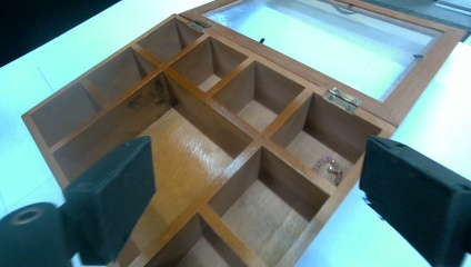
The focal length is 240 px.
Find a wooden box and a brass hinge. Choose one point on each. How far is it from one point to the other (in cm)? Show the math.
Wooden box: at (249, 179), depth ≈ 19.5 cm
Brass hinge: at (347, 102), depth ≈ 18.4 cm
Gap in the image plane ≈ 9.6 cm
Depth gap = 19.5 − 18.4 = 1.1 cm
Straight-line distance = √(gap in the image plane² + depth gap²) = √(9.6² + 1.1²) = 9.7 cm
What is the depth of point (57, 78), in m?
0.330
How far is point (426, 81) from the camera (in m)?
0.201
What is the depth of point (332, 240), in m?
0.181
